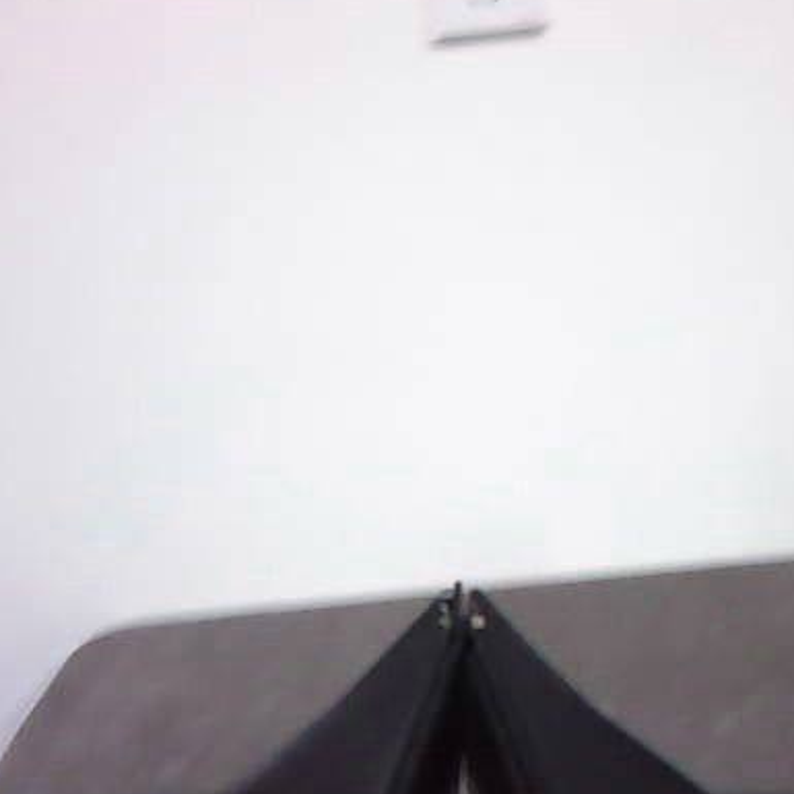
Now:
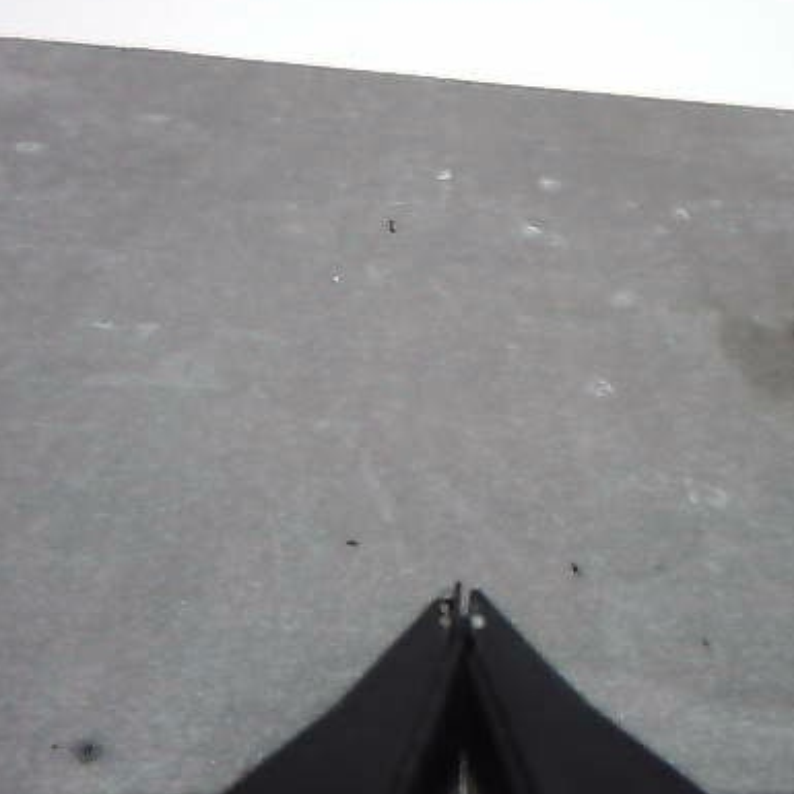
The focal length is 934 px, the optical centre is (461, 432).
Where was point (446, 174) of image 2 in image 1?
hidden
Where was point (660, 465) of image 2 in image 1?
out of view
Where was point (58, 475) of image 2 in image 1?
out of view
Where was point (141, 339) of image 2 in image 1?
out of view
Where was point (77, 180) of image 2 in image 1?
out of view
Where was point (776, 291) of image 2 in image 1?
out of view
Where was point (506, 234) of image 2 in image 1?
out of view
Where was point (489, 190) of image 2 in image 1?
hidden
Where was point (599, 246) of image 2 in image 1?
out of view
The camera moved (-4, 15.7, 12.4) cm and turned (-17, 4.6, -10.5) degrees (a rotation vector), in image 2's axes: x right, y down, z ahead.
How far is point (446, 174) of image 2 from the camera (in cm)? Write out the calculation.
Same point in image 1: hidden, so can't triangulate
Estimated depth ≈ 55.7 cm
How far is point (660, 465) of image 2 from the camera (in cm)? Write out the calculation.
Same point in image 1: out of view, so can't triangulate
Estimated depth ≈ 34.8 cm
